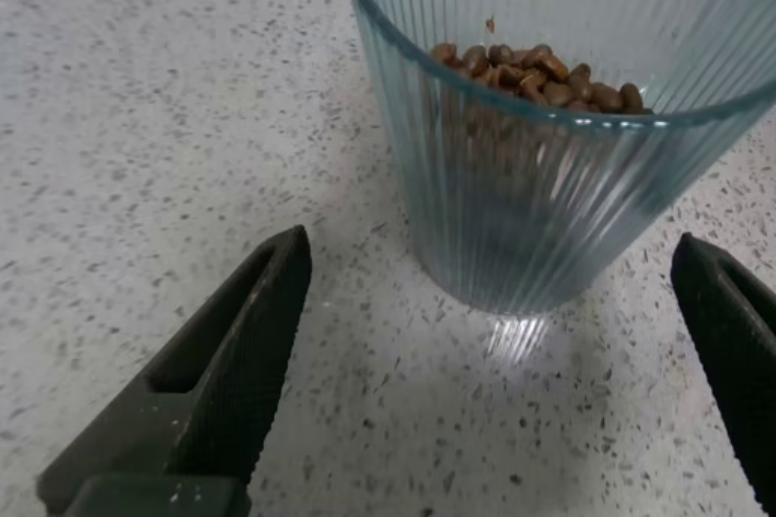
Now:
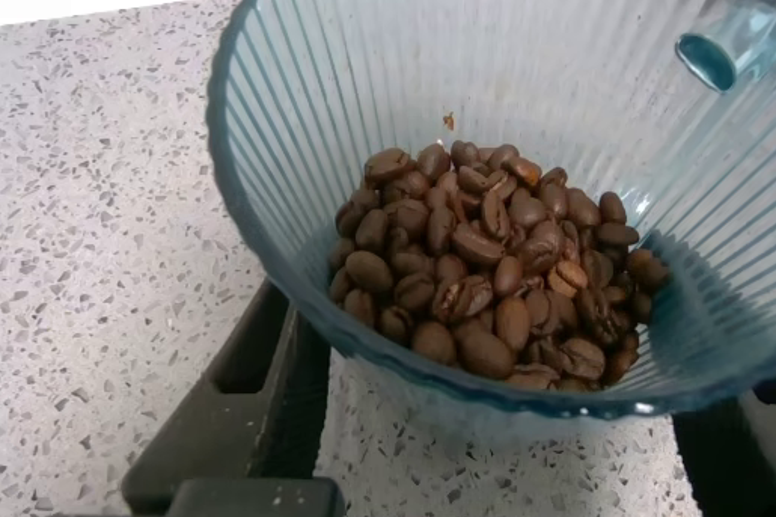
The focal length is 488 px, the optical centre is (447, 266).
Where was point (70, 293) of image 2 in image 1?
[154, 195]
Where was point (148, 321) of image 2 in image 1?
[222, 217]
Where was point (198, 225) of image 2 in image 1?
[258, 139]
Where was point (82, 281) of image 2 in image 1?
[163, 186]
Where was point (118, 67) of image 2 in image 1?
[178, 7]
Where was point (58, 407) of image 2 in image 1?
[153, 284]
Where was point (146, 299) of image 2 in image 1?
[219, 199]
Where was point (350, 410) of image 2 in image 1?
[397, 286]
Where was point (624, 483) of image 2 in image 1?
[633, 343]
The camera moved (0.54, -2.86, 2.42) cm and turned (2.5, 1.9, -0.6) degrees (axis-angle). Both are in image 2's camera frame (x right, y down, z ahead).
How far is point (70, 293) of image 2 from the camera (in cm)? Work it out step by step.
Match in image 1: (154, 195)
Lens distortion: small
Without the rotation = (154, 195) rotated by (-2.5, -1.9, 0.6) degrees = (134, 212)
Shift in y = 212 - 293 = -81 px
Pixels from centre = 212 - 266 = -54 px
Depth = (focal length * move down - pixels from centre * move ahead) / shift = (488 * (-2.86) - (-54) * 2.42) / (-81) = (-1395.68 - (-130.68)) / (-81) = -1265 / (-81) = 15.6 cm
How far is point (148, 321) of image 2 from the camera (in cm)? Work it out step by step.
Match in image 1: (222, 217)
Lens distortion: small
Without the rotation = (222, 217) rotated by (-2.5, -1.9, 0.6) degrees = (203, 235)
Shift in y = 235 - 321 = -86 px
Pixels from centre = 235 - 266 = -31 px
Depth = (focal length * move down - pixels from centre * move ahead) / shift = (488 * (-2.86) - (-31) * 2.42) / (-86) = (-1395.68 - (-75.02)) / (-86) = -1320.66 / (-86) = 15.4 cm
